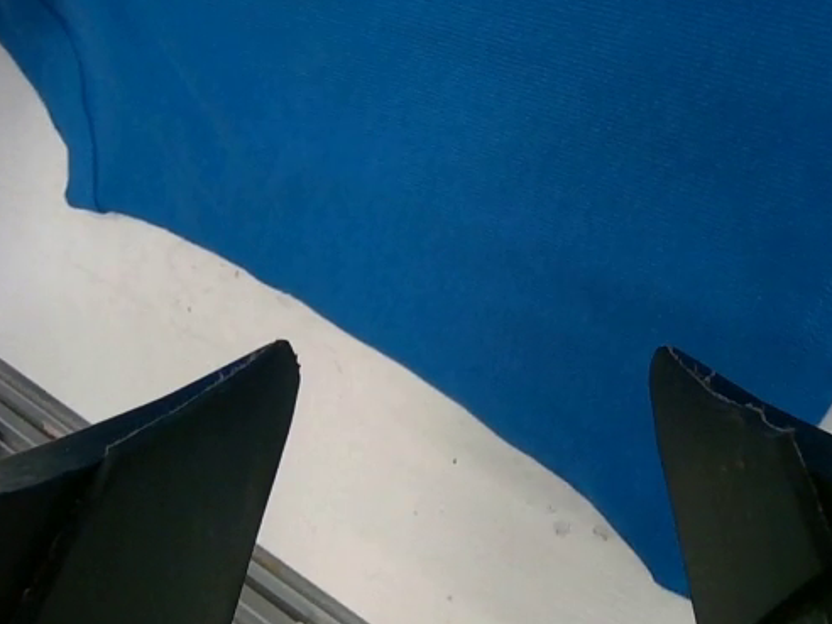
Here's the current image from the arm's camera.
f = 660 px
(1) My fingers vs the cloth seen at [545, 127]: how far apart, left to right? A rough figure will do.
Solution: For the cloth seen at [545, 127]: 2 centimeters right.
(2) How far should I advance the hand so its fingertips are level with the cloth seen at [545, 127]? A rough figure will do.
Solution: 9 centimeters more.
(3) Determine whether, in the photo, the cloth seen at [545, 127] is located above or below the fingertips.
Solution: The cloth seen at [545, 127] appears above the fingertips in the photo.
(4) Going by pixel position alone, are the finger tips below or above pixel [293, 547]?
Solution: The finger tips appear above pixel [293, 547] in the photo.
